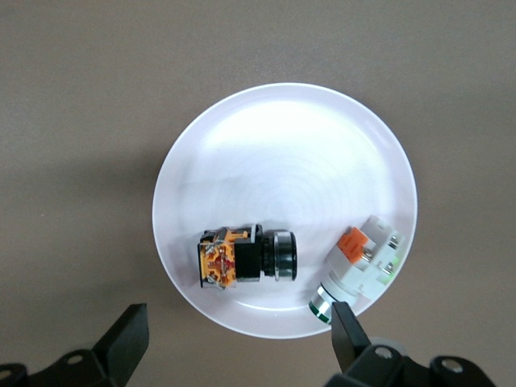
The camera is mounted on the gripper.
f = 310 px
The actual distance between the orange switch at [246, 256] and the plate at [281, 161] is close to seven centimetres.
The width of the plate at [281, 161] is eighteen centimetres.
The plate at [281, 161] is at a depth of twenty-two centimetres.
